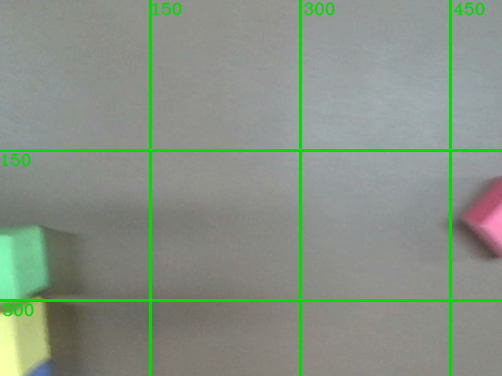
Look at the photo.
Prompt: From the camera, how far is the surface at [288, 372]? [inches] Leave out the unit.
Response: 21

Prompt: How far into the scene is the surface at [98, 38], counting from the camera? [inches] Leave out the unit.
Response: 20

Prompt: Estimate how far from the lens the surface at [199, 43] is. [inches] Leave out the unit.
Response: 20

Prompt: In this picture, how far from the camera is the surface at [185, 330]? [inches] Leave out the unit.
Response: 21

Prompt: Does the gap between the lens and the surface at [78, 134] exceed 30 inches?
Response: No.

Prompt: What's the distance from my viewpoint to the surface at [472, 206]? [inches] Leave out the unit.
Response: 20

